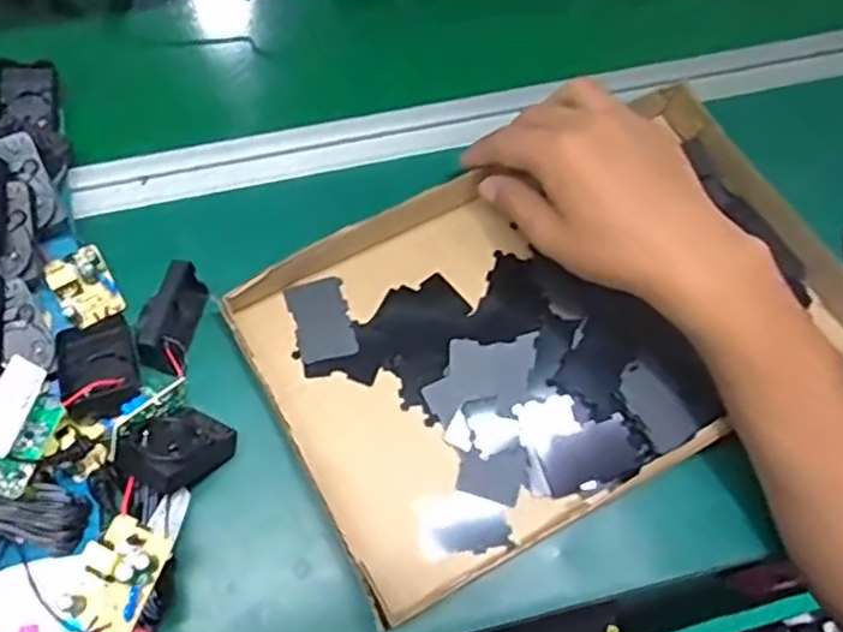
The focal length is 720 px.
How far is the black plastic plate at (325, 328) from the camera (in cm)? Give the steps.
Edge pixels: (311, 281), (332, 361)
Physical span ≈ 5.0 cm
Span in the image = √((332 − 311)² + (361 − 281)²) = 83 px
Distance = focal length × physical span ÷ span in the image = 720 × 5.0 ÷ 83 = 43.4 cm
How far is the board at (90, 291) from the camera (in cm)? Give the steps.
Edge pixels: (67, 254), (99, 322)
Physical span ≈ 4.6 cm
Span in the image = √((99 − 67)² + (322 − 254)²) = 75 px
Distance = focal length × physical span ÷ span in the image = 720 × 4.6 ÷ 75 = 44.2 cm
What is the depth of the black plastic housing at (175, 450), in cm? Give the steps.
Edge pixels: (117, 471), (235, 431)
Physical span ≈ 6.7 cm
Span in the image = √((235 − 117)² + (471 − 431)²) = 125 px
Distance = focal length × physical span ÷ span in the image = 720 × 6.7 ÷ 125 = 38.6 cm
